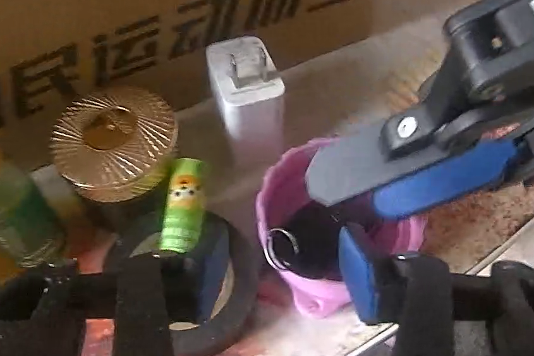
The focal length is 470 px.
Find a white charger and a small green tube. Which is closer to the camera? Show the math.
White charger: at (244, 96), depth ≈ 21.2 cm
Small green tube: at (183, 212), depth ≈ 19.1 cm
Depths: 19.1 < 21.2
Closer: small green tube
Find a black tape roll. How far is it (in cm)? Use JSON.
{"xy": [238, 301], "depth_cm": 18.5}
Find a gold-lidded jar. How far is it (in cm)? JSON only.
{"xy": [115, 134], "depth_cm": 19.9}
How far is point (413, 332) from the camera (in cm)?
7.0
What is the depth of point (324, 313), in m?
0.193
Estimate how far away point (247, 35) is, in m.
0.255
